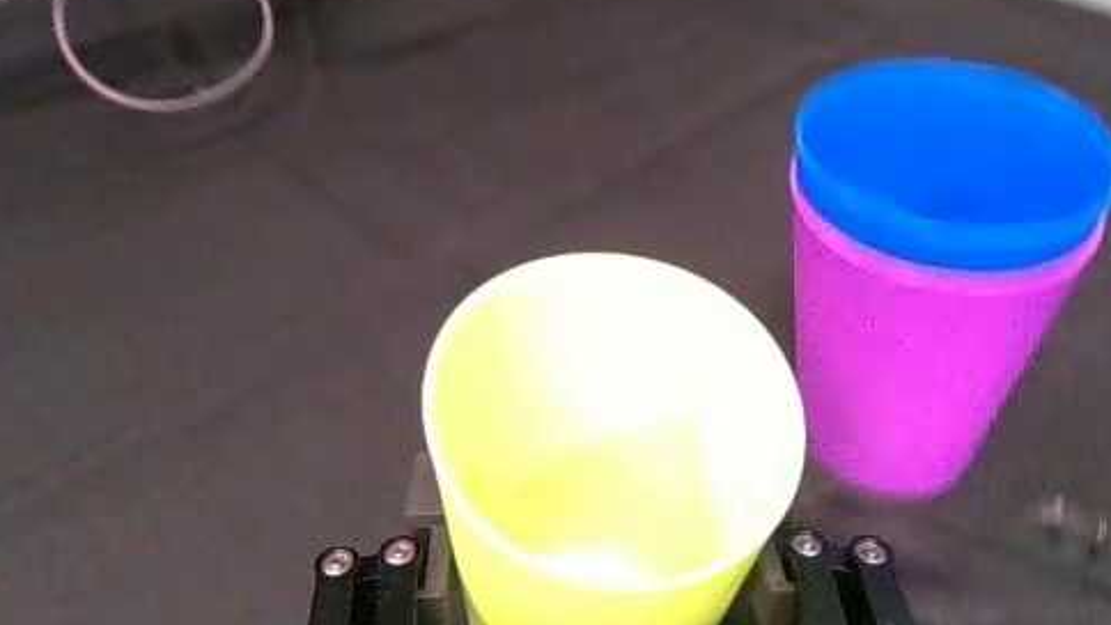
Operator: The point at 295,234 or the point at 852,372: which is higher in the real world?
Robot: It's the point at 852,372.
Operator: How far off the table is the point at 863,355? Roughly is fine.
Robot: Its height is 52 mm.
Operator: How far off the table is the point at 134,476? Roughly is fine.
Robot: It's 0 mm up.
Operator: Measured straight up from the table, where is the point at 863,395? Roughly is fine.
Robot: Its height is 38 mm.
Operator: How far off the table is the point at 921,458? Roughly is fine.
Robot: It's 18 mm up.
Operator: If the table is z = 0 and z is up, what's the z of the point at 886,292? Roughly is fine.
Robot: Its height is 74 mm.
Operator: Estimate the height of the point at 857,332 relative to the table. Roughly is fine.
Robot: Its height is 59 mm.
